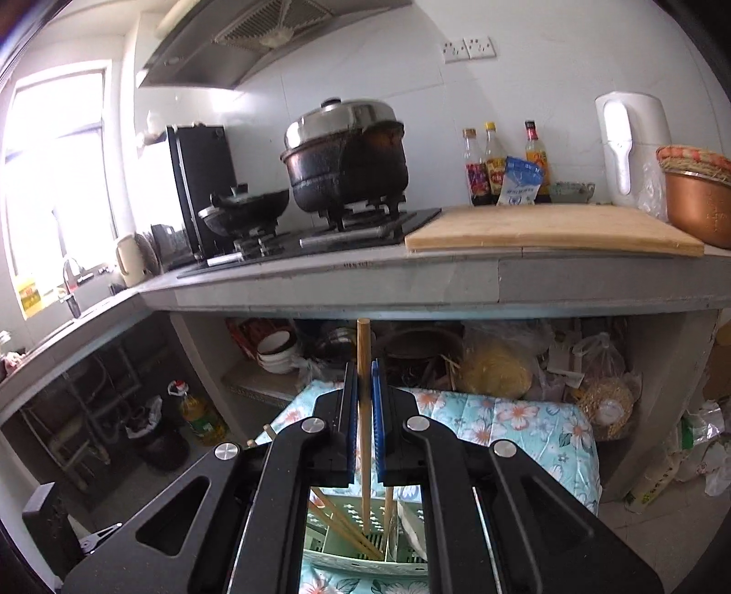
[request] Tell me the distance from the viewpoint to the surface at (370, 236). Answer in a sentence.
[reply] Seen from the camera, the surface at (370, 236) lies at a depth of 54.4 centimeters.
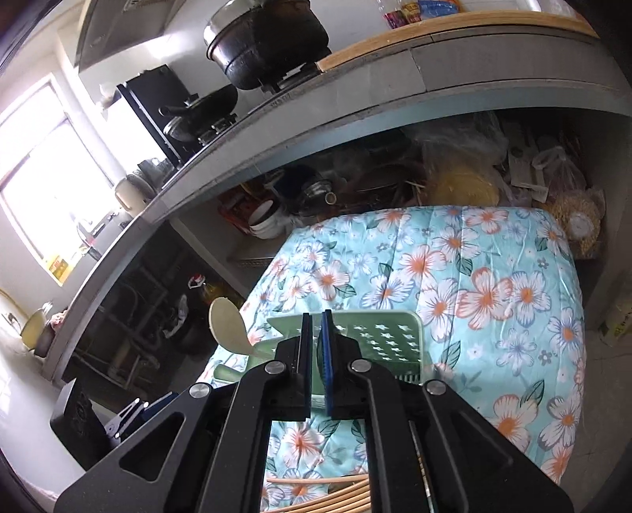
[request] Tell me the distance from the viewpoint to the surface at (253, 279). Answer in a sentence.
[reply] Seen from the camera, the surface at (253, 279) lies at a depth of 116.6 centimeters.
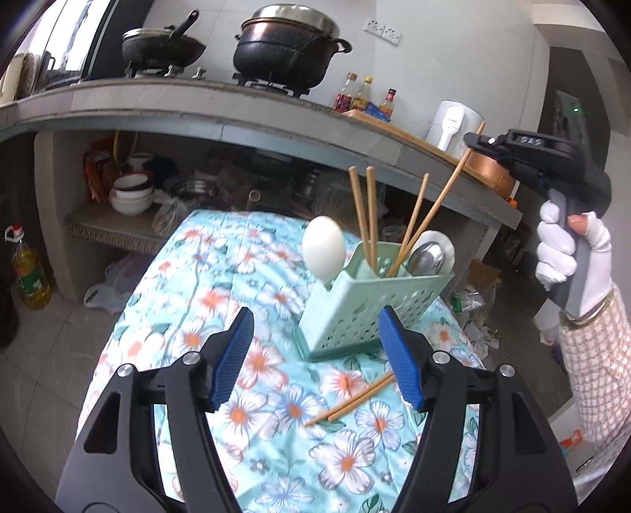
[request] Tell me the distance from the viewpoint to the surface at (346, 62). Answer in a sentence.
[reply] Seen from the camera, the surface at (346, 62) lies at a depth of 80.3 centimeters.
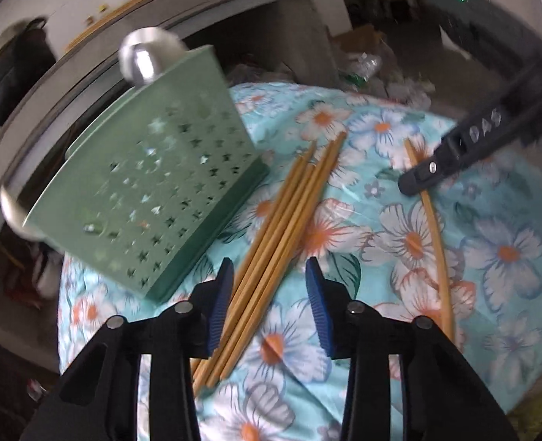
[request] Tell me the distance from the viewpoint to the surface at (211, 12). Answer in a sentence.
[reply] Seen from the camera, the surface at (211, 12) lies at a depth of 33.4 centimeters.
